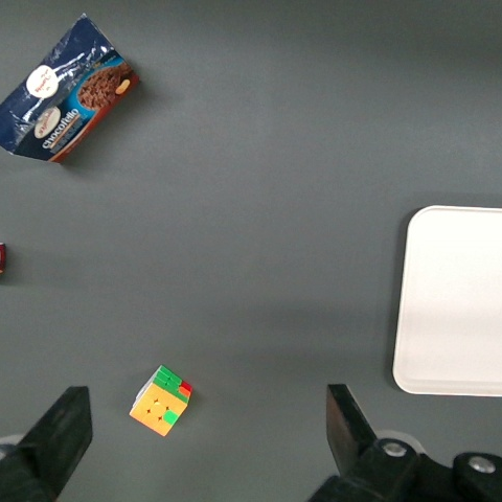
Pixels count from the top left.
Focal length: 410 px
Tell me the distance between the pale pink tray seen at (x=483, y=303) and the colour cube seen at (x=161, y=398).
Answer:
about 0.454 meters
Measure the width of the colour cube seen at (x=161, y=398) from the image.
Answer:
about 0.059 meters
Give me the depth of the dark blue cookie bag seen at (x=59, y=103).
Answer:
about 0.423 meters
